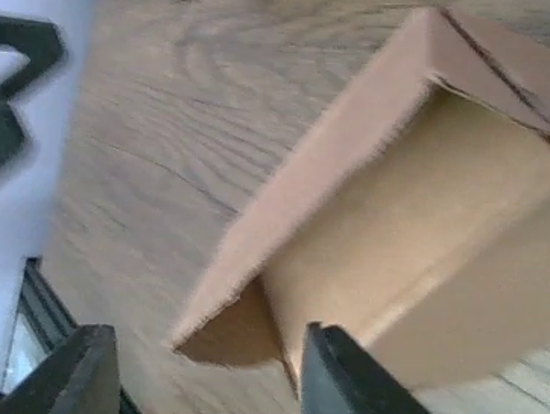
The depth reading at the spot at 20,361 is 68.5 cm.
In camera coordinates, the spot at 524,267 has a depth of 16.4 cm.
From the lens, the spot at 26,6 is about 62.6 cm away.
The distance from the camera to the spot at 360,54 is 31.6 cm.
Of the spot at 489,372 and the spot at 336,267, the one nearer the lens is the spot at 336,267.
